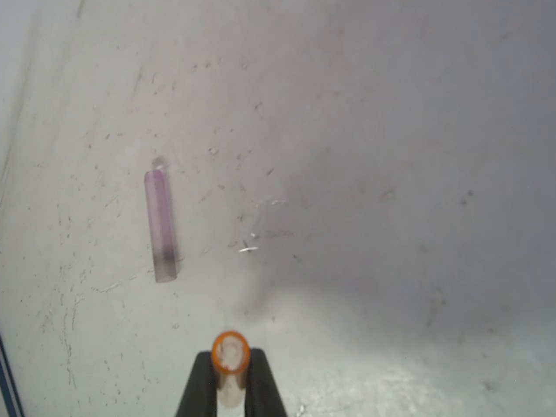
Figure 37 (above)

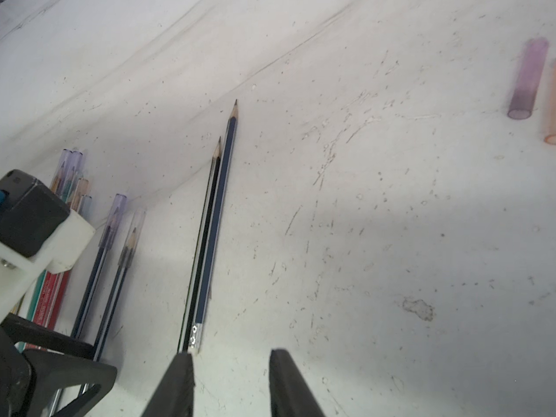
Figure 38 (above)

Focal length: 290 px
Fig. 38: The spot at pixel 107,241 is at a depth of 0.238 m.
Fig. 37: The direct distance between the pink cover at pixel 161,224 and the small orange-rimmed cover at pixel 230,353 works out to 0.063 m.
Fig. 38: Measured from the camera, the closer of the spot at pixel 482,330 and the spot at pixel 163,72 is the spot at pixel 482,330.
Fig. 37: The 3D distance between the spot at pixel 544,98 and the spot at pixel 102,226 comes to 0.178 m.
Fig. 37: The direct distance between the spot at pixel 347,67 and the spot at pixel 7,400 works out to 0.293 m.
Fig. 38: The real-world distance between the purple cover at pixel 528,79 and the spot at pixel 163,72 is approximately 0.284 m.
